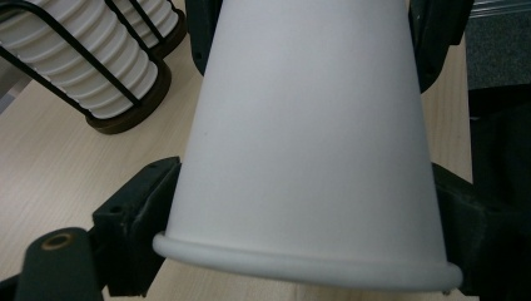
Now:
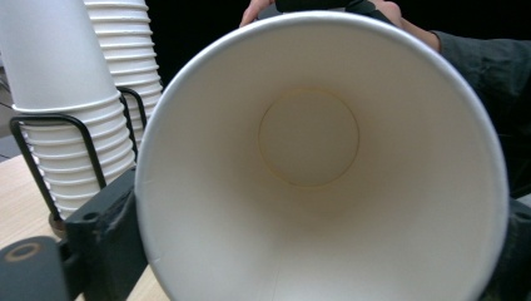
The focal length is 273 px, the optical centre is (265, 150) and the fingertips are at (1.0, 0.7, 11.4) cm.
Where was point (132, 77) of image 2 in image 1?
out of view
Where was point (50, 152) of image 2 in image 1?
[32, 52]
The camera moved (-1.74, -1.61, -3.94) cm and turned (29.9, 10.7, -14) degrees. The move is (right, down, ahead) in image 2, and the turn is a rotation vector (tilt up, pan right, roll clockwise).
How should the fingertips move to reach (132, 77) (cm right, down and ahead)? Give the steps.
In image 1: out of view, so can't triangulate
Depth ≈ 28.7 cm
Right of the camera ≈ -14.2 cm
Down from the camera ≈ -7.8 cm
From the fingertips = (right, down, depth) − fingertips = (-14.2, -7.8, 28.7) − (1.0, 0.7, 11.4) = (-15.2, -8.5, 17.3) cm
Between the fingers? no
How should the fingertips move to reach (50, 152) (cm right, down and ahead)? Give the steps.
In image 1: (32, 52)
Lens distortion: small
With the camera's turn undone = (32, 52) rotated by (-29.9, -10.7, 14) degrees = (-22, 130)
Shift in x = -22 − 50 = -72 px
Pixels from centre = -22 − 265 = -287 px
Depth = (focal length × move right − pixels from centre × move ahead) ÷ shift = (273 × (-1.74) − (-287) × (-3.94)) ÷ (-72) = (-475.02 − 1130.78) ÷ (-72) = -1605.8 ÷ (-72) = 22.3 cm
Right of the camera ≈ -17.8 cm
Down from the camera ≈ 0.1 cm
From the fingertips = (right, down, depth) − fingertips = (-17.8, 0.1, 22.3) − (1.0, 0.7, 11.4) = (-18.8, -0.6, 10.9) cm
Between the fingers? no
